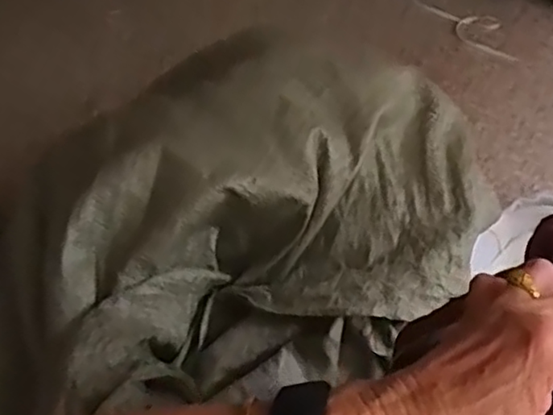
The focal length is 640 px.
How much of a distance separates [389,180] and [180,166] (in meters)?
0.25

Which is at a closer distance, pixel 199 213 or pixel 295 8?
pixel 199 213

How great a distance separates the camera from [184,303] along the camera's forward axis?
705 mm

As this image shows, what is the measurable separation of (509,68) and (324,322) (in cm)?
78.0

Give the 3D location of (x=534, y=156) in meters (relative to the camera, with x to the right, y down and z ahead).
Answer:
(0.435, -0.086, 1.040)

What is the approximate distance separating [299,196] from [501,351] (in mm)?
437

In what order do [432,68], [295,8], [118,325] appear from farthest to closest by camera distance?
[295,8] > [432,68] > [118,325]

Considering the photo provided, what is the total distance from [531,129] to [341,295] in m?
0.59

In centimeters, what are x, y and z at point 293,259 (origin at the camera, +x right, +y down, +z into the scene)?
(2.1, 6.2, 75.4)

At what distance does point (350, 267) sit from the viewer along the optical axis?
0.73m

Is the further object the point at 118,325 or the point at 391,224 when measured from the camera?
the point at 391,224

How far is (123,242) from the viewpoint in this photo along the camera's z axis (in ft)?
2.26

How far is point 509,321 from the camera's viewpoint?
0.903ft

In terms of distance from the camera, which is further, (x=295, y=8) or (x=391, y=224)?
(x=295, y=8)

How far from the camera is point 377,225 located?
0.75 meters

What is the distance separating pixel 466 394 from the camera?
0.27 meters

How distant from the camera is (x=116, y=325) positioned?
0.62m

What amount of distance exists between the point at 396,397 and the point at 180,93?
1.991 feet

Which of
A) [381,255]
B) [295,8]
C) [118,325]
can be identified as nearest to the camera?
[118,325]

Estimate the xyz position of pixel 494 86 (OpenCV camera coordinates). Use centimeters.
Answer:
(41.2, -22.8, 117.4)

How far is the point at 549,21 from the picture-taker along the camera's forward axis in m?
1.27

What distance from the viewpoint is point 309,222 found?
727mm

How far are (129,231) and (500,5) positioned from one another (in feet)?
3.31
